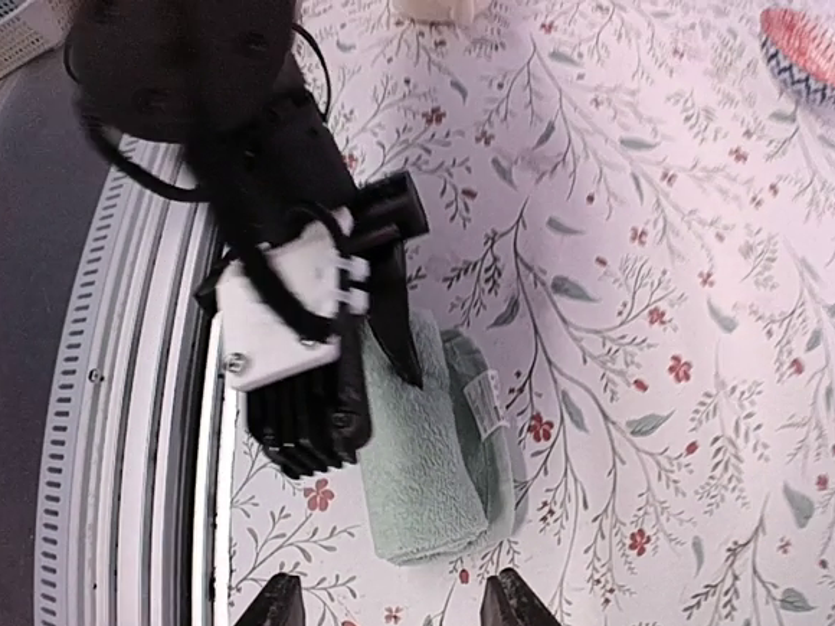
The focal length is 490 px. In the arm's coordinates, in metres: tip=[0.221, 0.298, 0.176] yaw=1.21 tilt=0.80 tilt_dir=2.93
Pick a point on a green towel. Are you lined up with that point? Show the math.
Green towel: at (436, 475)
Where the gripper would land if it went straight down: (437, 548)
Gap right in the picture ≈ 0.001 m
Gap up in the picture ≈ 0.035 m
Picture right, in the arm's axes = (cos(yaw), sin(yaw)) = (cos(1.21), sin(1.21)) = (0.353, 0.936)
Picture up, in the arm's axes = (-sin(yaw), cos(yaw)) = (-0.936, 0.353)
Move = gap right × picture right + gap up × picture up = 0.001 × (0.353, 0.936) + 0.035 × (-0.936, 0.353) = (-0.032, 0.013) m
New position = tip + move = (0.221, 0.298) + (-0.032, 0.013) = (0.189, 0.311) m
Distance to move = √((-0.032)² + 0.013²) = 0.035 m
Lined up (within 0.02 m)? 0.035 ≥ 0.02, so no
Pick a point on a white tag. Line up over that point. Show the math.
White tag: at (481, 395)
Where the gripper would land if it went straight down: (437, 548)
Gap right in the picture ≈ 0.026 m
Gap up in the picture ≈ 0.079 m
Picture right, in the arm's axes = (cos(yaw), sin(yaw)) = (cos(1.21), sin(1.21)) = (0.353, 0.936)
Picture up, in the arm's axes = (-sin(yaw), cos(yaw)) = (-0.936, 0.353)
Move = gap right × picture right + gap up × picture up = 0.026 × (0.353, 0.936) + 0.079 × (-0.936, 0.353) = (-0.065, 0.052) m
New position = tip + move = (0.221, 0.298) + (-0.065, 0.052) = (0.156, 0.350) m
Distance to move = √((-0.065)² + 0.052²) = 0.083 m
Lined up before moving (within 0.02 m)? 0.083 ≥ 0.02, so no
